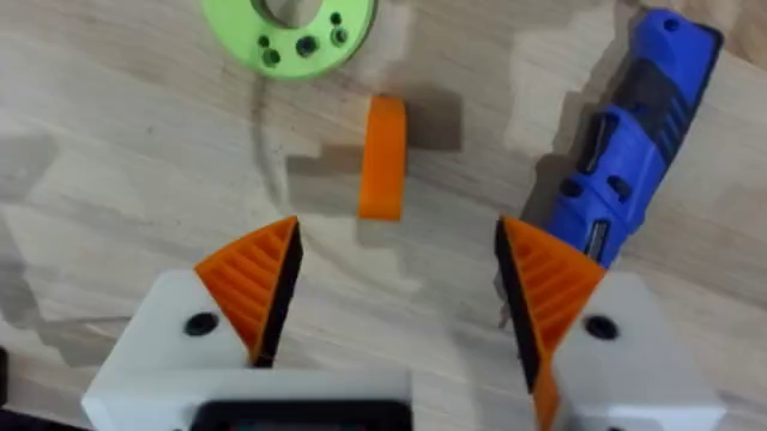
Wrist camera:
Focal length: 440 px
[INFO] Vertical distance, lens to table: 27 centimeters
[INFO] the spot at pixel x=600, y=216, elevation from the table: 4 centimeters
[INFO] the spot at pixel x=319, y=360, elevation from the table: 0 centimeters
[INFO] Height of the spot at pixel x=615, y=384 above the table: 21 centimeters
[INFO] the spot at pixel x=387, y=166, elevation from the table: 7 centimeters
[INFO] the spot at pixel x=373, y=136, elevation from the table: 6 centimeters
